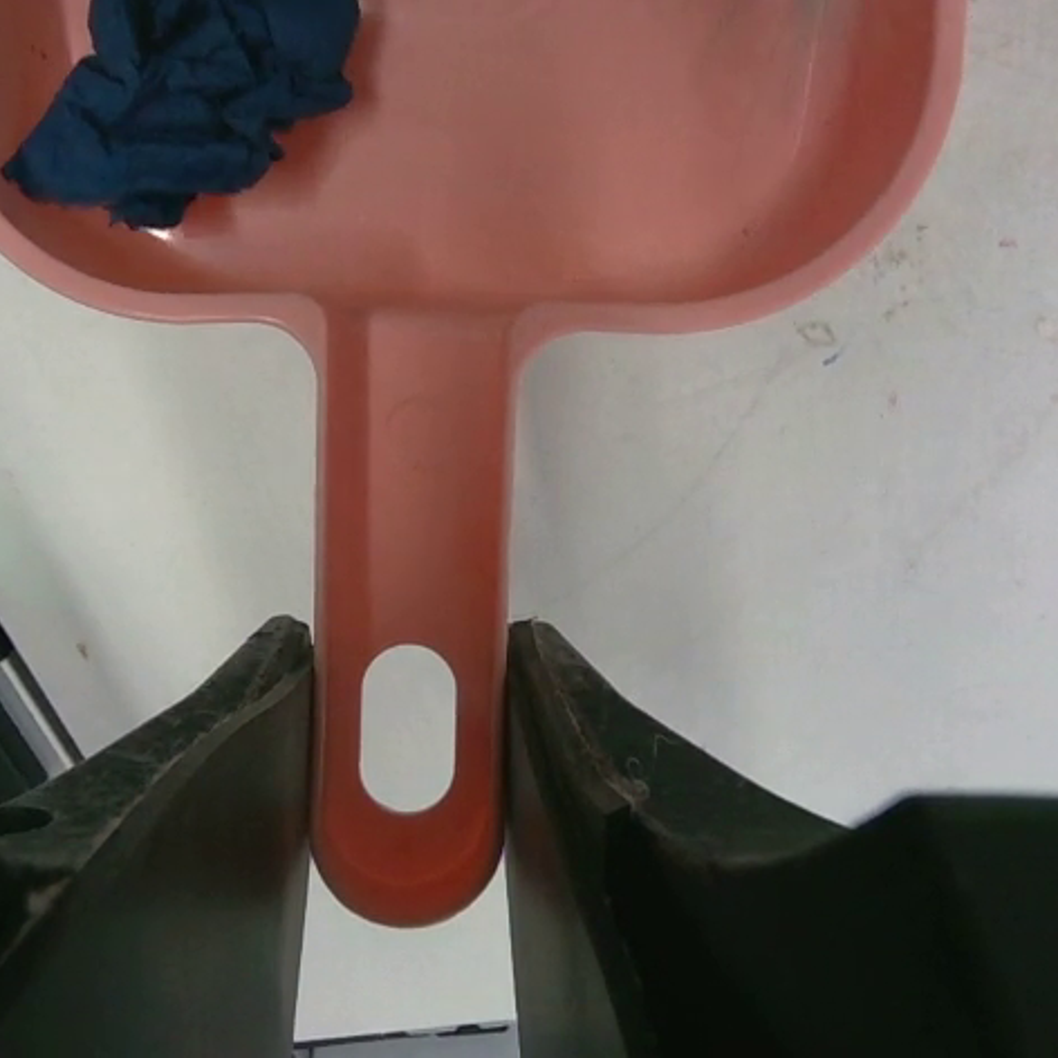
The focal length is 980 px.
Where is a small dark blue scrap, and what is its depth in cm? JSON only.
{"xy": [214, 66], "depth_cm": 13.1}
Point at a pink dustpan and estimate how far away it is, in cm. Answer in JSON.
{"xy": [622, 155], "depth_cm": 14.5}
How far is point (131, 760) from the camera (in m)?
0.09
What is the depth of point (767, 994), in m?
0.05
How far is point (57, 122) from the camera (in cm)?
13.0
